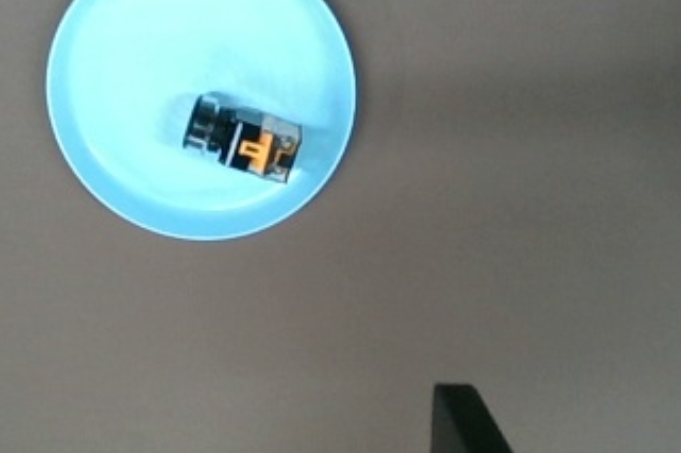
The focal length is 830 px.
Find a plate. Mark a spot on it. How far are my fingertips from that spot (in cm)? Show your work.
Where the fingertips would meet: pixel (189, 429), depth ~ 16.4 cm
Plate: pixel (128, 56), depth ~ 50.1 cm
Forward = object depth - fingertip depth = 50.1 - 16.4 = 33.7 cm
Right of the fingertips ~ -5.8 cm
Down from the fingertips ~ -9.9 cm
Distance = sqrt(forward**2 + right**2 + down**2) = sqrt(33.7**2 + (-5.8)**2 + (-9.9)**2) = 35.6 cm
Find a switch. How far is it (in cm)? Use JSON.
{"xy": [245, 137], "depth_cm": 47.5}
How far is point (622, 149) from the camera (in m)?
0.500
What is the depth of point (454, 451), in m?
0.134
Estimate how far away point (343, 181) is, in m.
0.518
